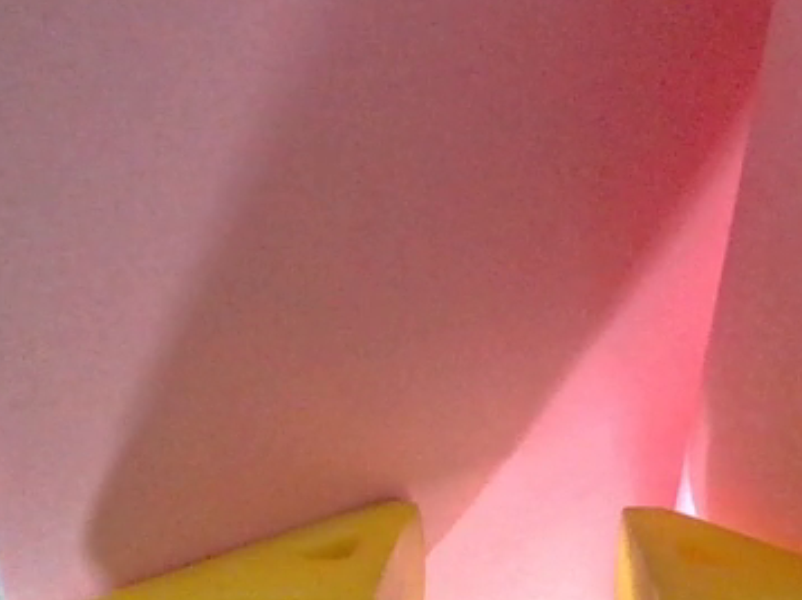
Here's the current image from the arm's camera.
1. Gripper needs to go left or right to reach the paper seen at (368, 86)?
left
